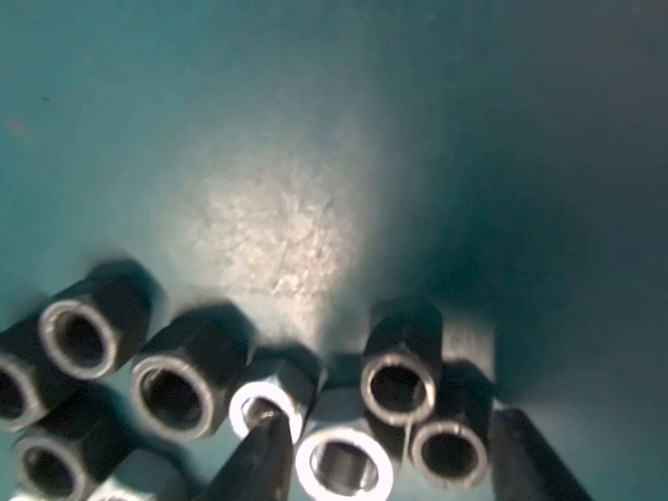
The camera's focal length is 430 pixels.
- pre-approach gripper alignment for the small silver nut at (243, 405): Left: 4 cm / up: 0 cm.
